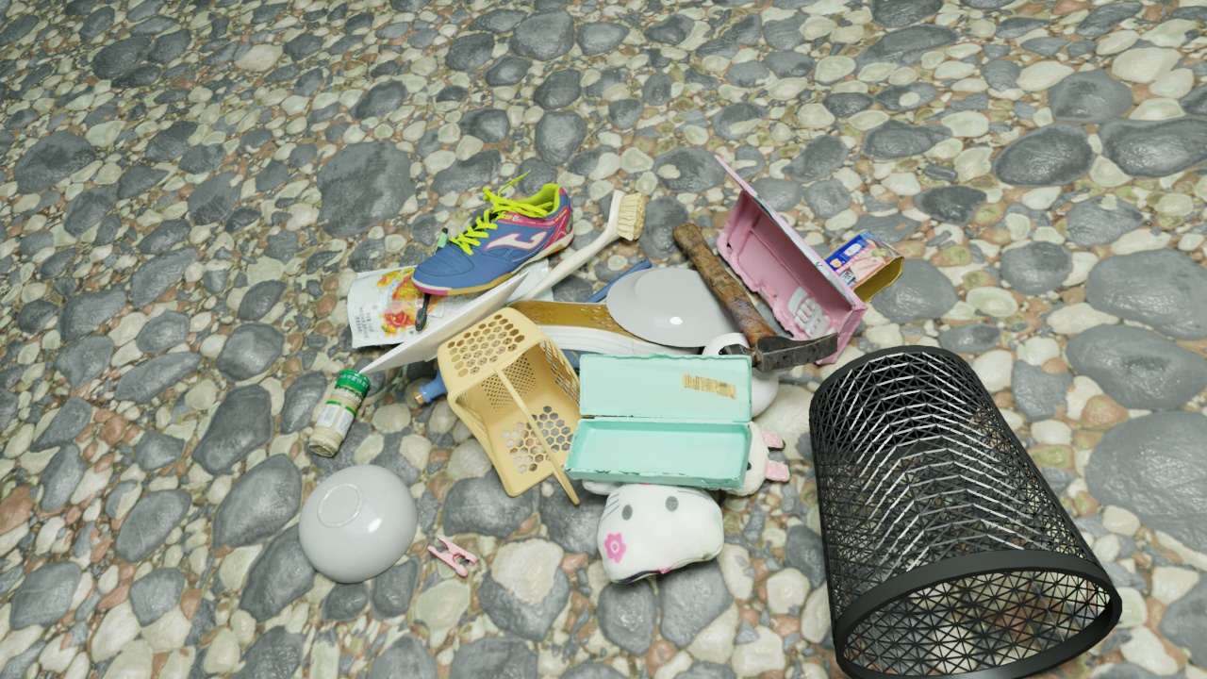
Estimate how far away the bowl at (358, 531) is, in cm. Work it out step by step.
Edge pixels: (298, 524), (416, 524)
True size parallel to the image plane ≈ 13.3 cm
Apparent size = 416 - 298 = 118 px
Focal length ≈ 870 px
Depth = focal length * true size / apparent size = 870 * 13.3 / 118 = 98.1 cm
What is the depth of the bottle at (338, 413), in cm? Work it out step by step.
Edge pixels: (358, 371), (318, 455)
True size parallel to the image plane ≈ 11.6 cm
Apparent size = sqrt((358 - 318)^2 + (455 - 371)^2) = 93 px
Depth = focal length * true size / apparent size = 870 * 11.6 / 93 = 108.5 cm
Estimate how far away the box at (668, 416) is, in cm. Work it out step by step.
Edge pixels: (573, 436), (751, 435)
True size parallel to the image plane ≈ 17.8 cm
Apparent size = sqrt((751 - 573)^2 + (436 - 435)^2) = 178 px
Depth = focal length * true size / apparent size = 870 * 17.8 / 178 = 87.0 cm
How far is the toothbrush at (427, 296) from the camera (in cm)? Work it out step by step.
Edge pixels: (444, 227), (418, 332)
True size parallel to the image plane ≈ 14.2 cm
Apparent size = sqrt((444 - 418)^2 + (332 - 227)^2) = 108 px
Depth = focal length * true size / apparent size = 870 * 14.2 / 108 = 114.4 cm
